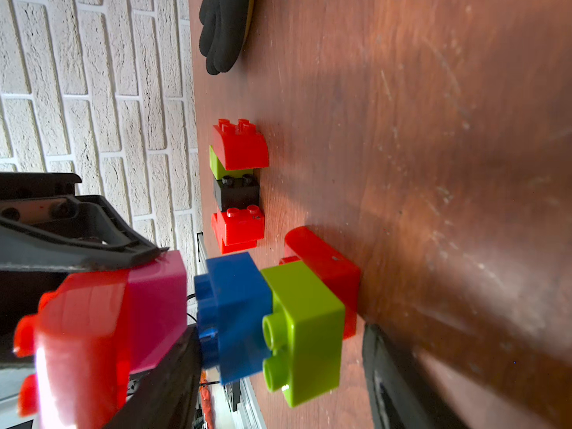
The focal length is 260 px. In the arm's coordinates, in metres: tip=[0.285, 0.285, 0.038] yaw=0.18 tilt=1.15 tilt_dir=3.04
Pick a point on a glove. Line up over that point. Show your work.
Glove: pixel (226, 14)
Where the gripper would land: (286, 340)
Gap right in the image ≈ -0.116 m
Gap up in the image ≈ 0.140 m
Image right, in the arm's axes = (cos(yaw), sin(yaw)) = (cos(0.18), sin(0.18)) = (0.984, 0.179)
Image up, in the arm's axes = (-sin(yaw), cos(yaw)) = (-0.179, 0.984)
Move = gap right × image right + gap up × image up = -0.116 × (0.984, 0.179) + 0.140 × (-0.179, 0.984) = (-0.139, 0.117) m
New position = tip + move = (0.285, 0.285) + (-0.139, 0.117) = (0.146, 0.402) m
Distance to move = √((-0.139)² + 0.117²) = 0.182 m
Lined up to begin with (within 0.02 m)? 0.182 ≥ 0.02, so no
